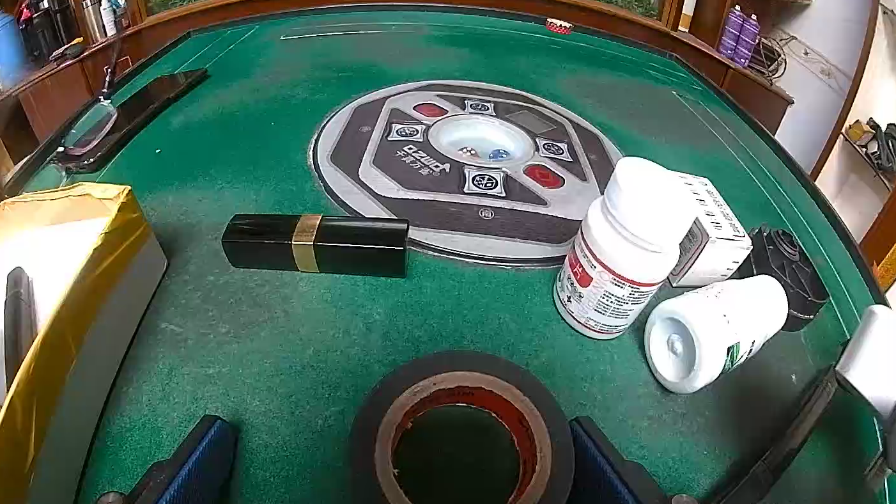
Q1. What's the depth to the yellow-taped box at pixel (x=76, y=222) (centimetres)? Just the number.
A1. 13.3

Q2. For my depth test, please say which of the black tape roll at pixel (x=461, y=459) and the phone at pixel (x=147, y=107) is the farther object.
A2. phone

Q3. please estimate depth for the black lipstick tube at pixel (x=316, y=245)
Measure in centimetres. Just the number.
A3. 13.8

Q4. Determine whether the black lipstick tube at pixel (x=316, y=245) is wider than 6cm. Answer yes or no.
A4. No

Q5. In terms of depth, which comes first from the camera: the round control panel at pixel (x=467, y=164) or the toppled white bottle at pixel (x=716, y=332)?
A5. toppled white bottle

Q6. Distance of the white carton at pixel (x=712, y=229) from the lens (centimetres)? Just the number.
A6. 12.2

